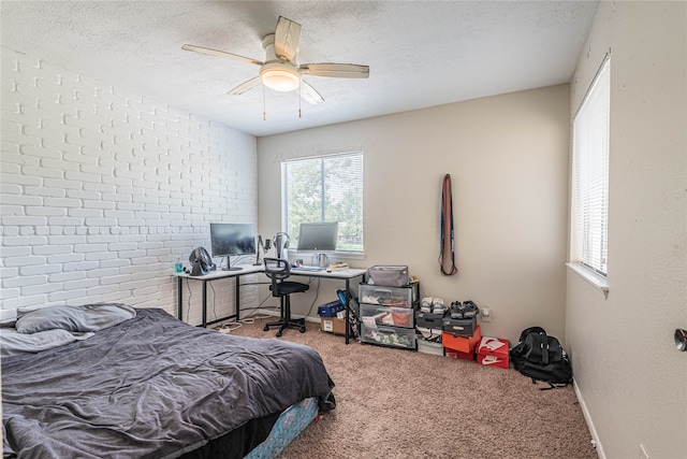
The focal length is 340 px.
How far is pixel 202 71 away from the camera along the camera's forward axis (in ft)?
9.21

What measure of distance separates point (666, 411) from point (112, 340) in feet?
9.61

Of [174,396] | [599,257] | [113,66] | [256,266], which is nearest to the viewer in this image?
[174,396]

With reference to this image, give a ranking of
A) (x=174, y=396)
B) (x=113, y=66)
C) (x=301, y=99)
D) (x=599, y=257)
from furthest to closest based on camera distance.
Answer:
(x=301, y=99) → (x=113, y=66) → (x=599, y=257) → (x=174, y=396)

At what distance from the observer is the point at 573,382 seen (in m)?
2.56

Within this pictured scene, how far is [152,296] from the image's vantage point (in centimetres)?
346

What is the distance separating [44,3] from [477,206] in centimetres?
354

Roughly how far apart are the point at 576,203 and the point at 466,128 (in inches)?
48.3

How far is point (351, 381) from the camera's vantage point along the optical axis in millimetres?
2703

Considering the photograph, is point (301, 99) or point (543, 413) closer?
point (543, 413)

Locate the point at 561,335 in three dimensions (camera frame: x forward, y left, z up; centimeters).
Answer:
(307, -195, -95)

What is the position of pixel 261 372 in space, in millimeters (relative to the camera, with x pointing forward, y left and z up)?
(1829, 437, -761)

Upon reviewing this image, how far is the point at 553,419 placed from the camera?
7.07 ft

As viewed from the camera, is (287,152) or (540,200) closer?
(540,200)

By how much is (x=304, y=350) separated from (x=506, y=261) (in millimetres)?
2159

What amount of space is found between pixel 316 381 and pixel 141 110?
301cm

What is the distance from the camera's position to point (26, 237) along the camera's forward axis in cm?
257

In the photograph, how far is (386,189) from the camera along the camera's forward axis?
3.87m

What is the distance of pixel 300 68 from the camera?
7.37ft

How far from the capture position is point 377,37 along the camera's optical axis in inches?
91.9

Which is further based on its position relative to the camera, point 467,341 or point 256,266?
point 256,266

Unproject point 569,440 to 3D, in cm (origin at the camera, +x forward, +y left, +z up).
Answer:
(196, -129, -120)

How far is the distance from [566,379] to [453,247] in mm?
1421
